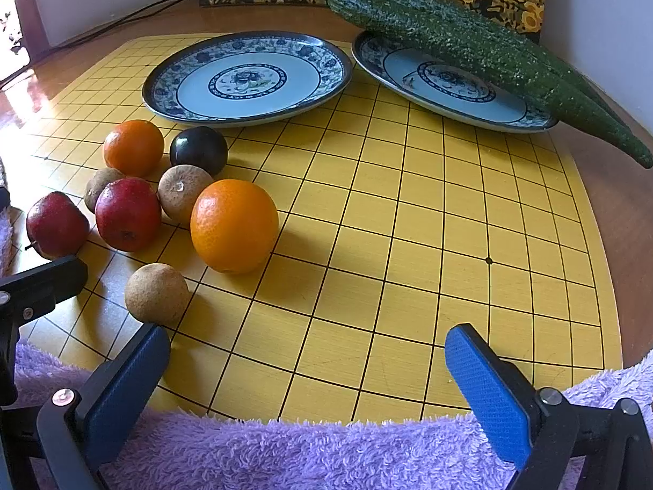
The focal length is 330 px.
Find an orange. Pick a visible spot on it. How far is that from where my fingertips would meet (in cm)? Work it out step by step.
Where the fingertips would meet: pixel (311, 322), depth: about 12.9 cm
Orange: pixel (234, 216), depth: about 11.1 cm
Ahead = object depth - fingertip depth = 11.1 - 12.9 = -1.8 cm
Right of the fingertips: about -2.7 cm
Down from the fingertips: about -4.2 cm
Straight-line distance = sqrt(ahead^2 + right^2 + down^2) = sqrt((-1.8)^2 + (-2.7)^2 + (-4.2)^2) = 5.3 cm
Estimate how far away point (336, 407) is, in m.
0.10
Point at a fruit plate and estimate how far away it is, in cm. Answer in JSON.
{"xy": [252, 77], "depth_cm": 22.1}
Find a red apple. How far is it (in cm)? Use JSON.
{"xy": [58, 228], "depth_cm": 11.6}
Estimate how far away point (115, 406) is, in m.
0.06
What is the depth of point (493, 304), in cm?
12.2
